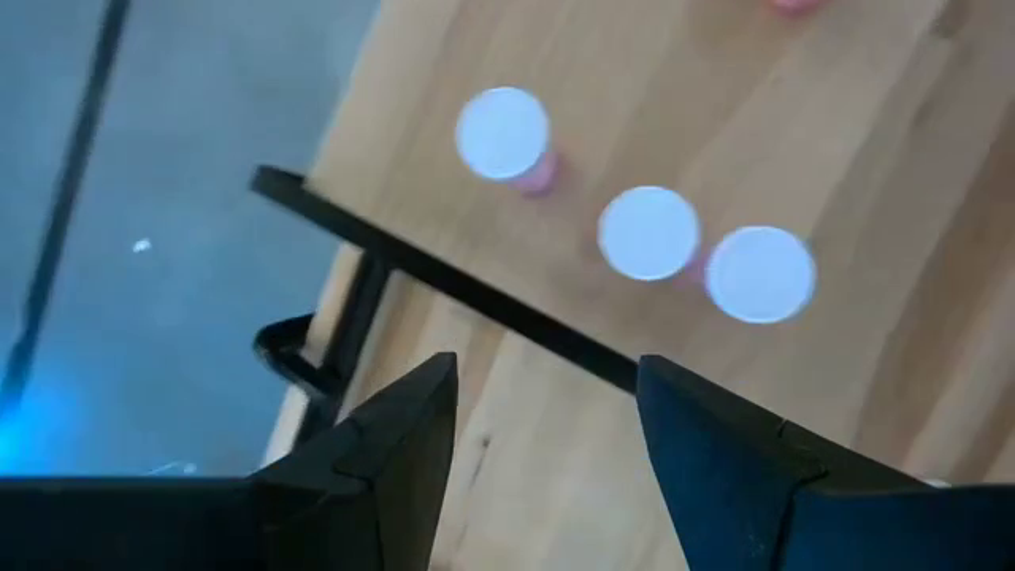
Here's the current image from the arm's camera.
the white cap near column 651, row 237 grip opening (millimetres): 27
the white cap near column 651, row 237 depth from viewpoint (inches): 6
